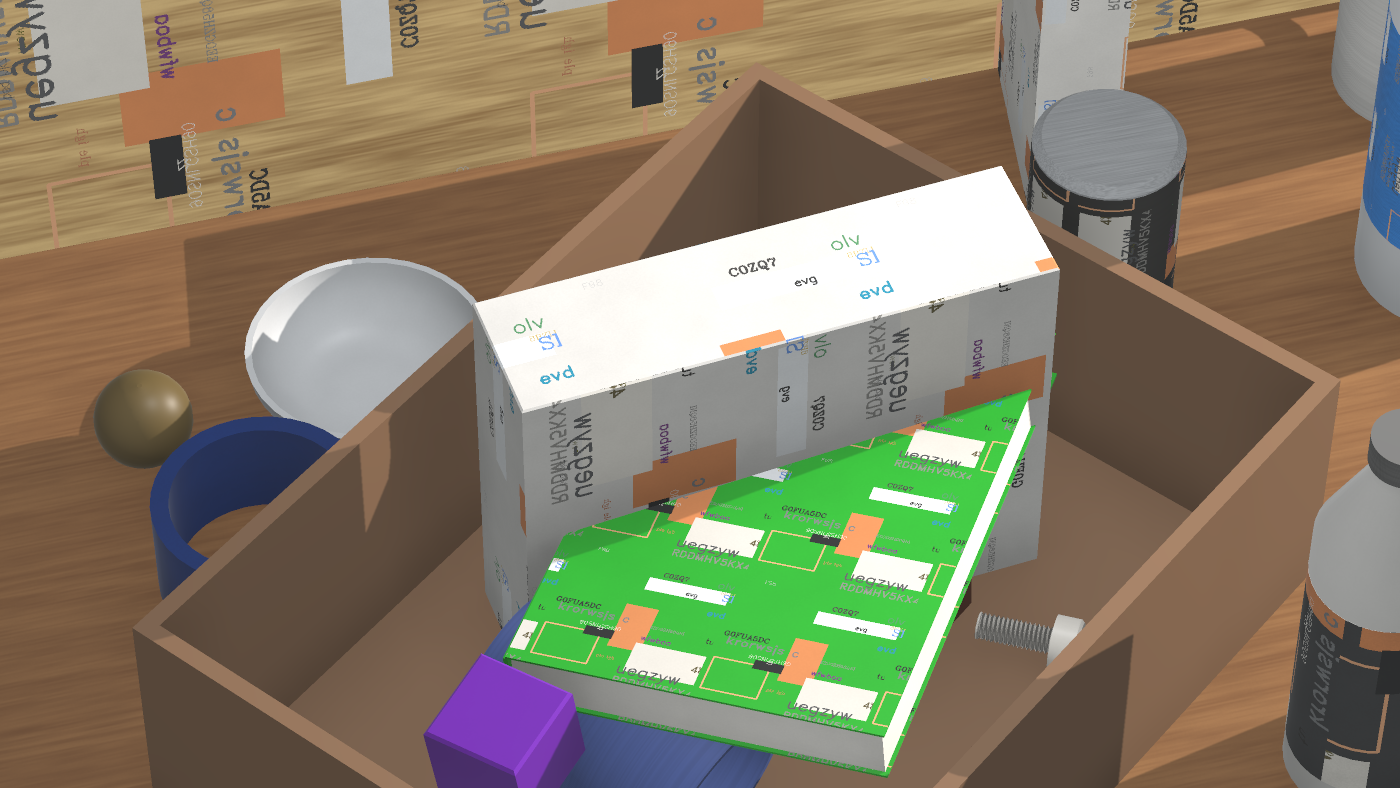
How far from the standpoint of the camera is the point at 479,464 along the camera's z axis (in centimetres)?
209.6

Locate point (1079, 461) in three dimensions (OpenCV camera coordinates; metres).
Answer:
(0.164, 0.029, 2.207)

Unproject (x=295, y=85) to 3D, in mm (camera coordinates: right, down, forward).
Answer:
(-206, -157, 2597)

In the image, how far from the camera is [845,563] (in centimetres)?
202.3

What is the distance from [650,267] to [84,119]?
61.8 cm

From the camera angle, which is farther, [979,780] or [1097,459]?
[1097,459]

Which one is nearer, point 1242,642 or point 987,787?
point 987,787

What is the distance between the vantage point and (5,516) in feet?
7.182

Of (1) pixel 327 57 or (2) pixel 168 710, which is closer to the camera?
(2) pixel 168 710

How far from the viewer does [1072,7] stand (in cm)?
221.9

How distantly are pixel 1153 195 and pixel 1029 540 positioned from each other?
0.155 meters

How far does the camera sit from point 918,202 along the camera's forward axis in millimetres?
2061

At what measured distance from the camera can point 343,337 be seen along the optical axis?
2251 millimetres

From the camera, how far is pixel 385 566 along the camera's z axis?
2.128 metres

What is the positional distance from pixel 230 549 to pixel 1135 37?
0.869 metres

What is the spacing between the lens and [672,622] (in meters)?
2.008

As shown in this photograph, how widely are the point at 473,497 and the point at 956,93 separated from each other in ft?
1.131
